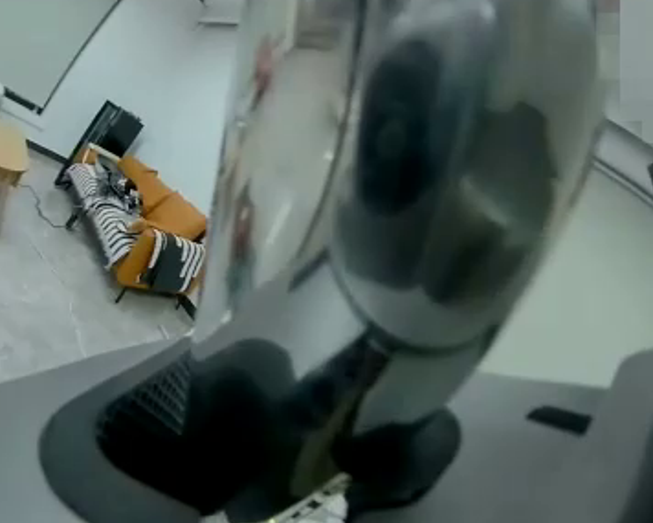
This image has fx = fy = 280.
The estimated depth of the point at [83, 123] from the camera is 219.2 centimetres.
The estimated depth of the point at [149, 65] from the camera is 237.4 centimetres.
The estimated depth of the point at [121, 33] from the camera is 192.4 centimetres.
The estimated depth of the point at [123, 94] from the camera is 235.5 centimetres.
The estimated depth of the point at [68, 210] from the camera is 170.6 centimetres.
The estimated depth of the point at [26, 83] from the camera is 144.8 centimetres.
